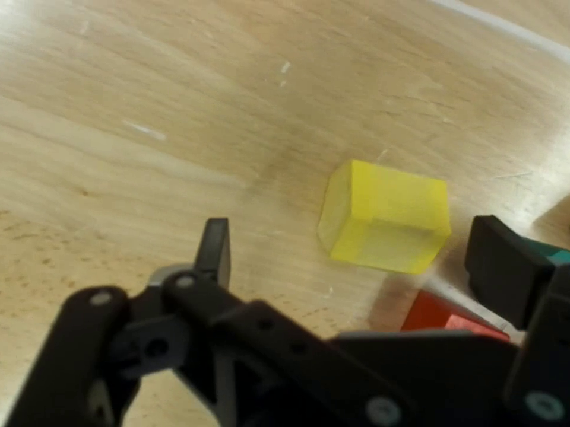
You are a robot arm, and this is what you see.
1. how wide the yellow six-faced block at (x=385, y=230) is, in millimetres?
51
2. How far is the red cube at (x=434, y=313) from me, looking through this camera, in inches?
7.5
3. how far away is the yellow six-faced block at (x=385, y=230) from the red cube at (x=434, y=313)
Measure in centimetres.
5.6
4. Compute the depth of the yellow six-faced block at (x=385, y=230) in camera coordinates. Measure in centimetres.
16.0
